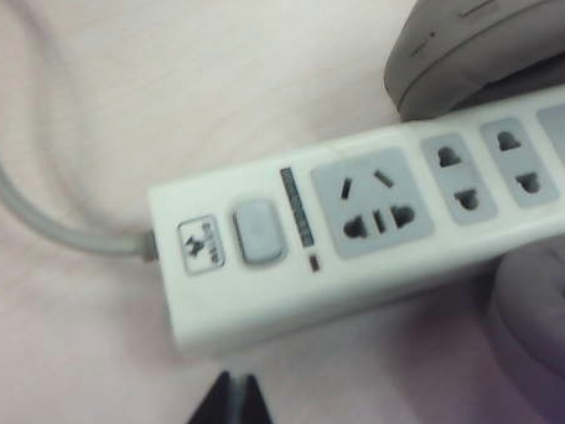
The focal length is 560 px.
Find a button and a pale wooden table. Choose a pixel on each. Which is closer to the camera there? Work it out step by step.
Button: at (258, 233), depth ≈ 18.0 cm
Pale wooden table: at (196, 9), depth ≈ 26.8 cm
Comparison: 18.0 < 26.8
Answer: button
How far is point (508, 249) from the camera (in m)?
0.182
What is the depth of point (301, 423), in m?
0.188
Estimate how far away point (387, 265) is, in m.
0.177
